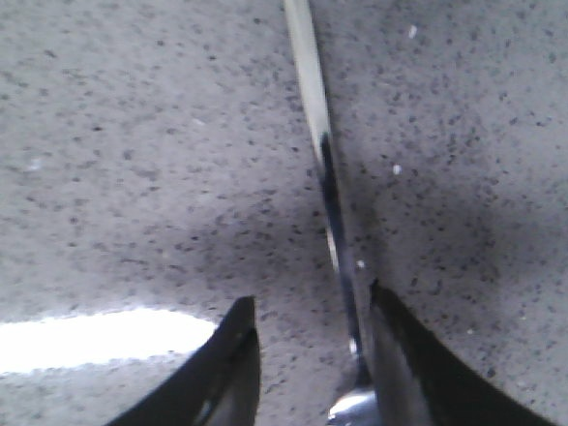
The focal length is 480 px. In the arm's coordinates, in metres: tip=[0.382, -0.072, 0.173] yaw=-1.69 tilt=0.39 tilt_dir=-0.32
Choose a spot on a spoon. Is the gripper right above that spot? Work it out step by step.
Spoon: at (353, 421)
Going straight down, the gripper lands at: (304, 289)
Gap right in the picture ~ 0.017 m
Gap up in the picture ~ -0.049 m
Picture right, in the arm's axes = (cos(yaw), sin(yaw)) = (cos(-1.69), sin(-1.69)) = (-0.119, -0.993)
Picture up, in the arm's axes = (-sin(yaw), cos(yaw)) = (0.993, -0.119)
Move = gap right * picture right + gap up * picture up = 0.017 * (-0.119, -0.993) + (-0.049) * (0.993, -0.119) = (-0.051, -0.011) m
Goal = tip + move = (0.382, -0.072) + (-0.051, -0.011) = (0.331, -0.083) m
Distance to move = sqrt((-0.051)**2 + (-0.011)**2) = 0.052 m
Lined up (within 0.02 m)? 0.052 >= 0.02, so no
